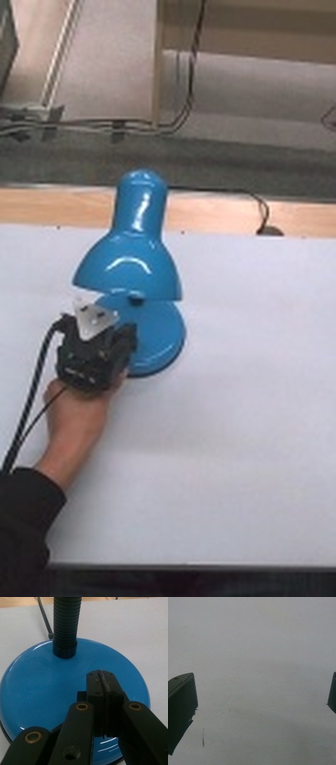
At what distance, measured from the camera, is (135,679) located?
0.489 ft

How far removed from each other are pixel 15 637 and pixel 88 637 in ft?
0.334

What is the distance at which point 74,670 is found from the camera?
0.146 m

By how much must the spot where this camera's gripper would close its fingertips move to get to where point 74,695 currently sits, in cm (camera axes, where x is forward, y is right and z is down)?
(1.7, -1.7, 1.0)

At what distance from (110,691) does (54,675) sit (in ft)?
0.241

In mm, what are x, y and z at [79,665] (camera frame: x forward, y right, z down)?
(151, -4, -15)

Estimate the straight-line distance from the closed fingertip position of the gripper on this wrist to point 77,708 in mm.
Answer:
44

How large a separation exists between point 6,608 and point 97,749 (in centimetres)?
25.9

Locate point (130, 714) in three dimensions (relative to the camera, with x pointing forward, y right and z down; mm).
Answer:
(67, 21, 15)

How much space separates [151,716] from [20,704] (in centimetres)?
9.5

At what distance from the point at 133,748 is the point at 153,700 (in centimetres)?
11.6

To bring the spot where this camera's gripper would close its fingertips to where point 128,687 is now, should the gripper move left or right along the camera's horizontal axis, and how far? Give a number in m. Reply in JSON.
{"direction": "right", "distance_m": 0.032}

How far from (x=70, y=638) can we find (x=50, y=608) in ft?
0.514

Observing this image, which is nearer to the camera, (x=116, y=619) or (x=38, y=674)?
(x=38, y=674)

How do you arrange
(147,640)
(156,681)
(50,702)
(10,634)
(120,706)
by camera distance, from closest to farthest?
1. (120,706)
2. (50,702)
3. (156,681)
4. (10,634)
5. (147,640)

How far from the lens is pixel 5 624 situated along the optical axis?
0.725 ft

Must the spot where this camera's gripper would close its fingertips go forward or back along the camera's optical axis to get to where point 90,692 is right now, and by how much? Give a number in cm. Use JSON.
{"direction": "back", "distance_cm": 3.1}

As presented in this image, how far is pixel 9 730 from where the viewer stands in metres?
0.112

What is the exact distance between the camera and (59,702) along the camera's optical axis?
12.3 centimetres

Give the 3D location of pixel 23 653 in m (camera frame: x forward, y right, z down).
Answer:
(0.152, -0.061, -0.027)

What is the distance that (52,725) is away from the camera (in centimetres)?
11.1

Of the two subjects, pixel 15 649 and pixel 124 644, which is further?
pixel 124 644

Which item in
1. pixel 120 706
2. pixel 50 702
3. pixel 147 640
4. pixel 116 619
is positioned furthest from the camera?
pixel 116 619

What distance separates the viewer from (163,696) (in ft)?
0.561

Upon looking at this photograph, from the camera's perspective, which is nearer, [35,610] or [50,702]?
[50,702]

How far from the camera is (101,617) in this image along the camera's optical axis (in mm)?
268

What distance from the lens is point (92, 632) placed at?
0.770 feet
